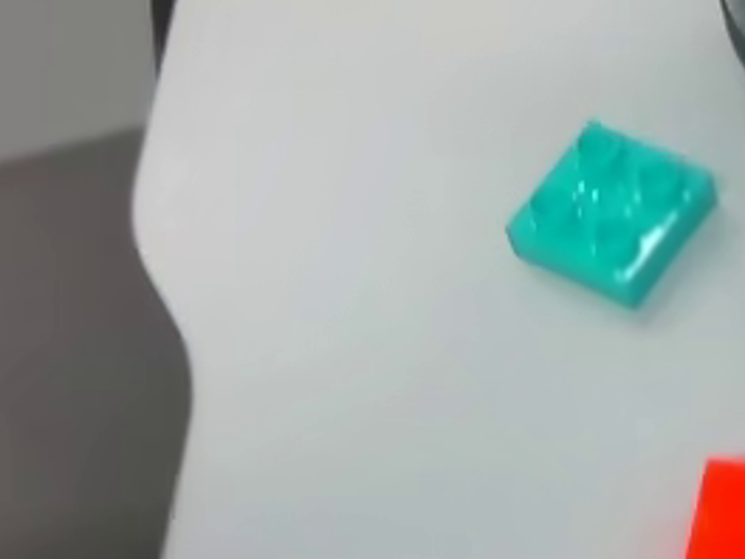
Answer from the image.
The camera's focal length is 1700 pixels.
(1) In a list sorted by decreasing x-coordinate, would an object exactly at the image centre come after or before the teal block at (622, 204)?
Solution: After
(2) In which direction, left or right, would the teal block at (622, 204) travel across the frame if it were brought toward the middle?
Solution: Left
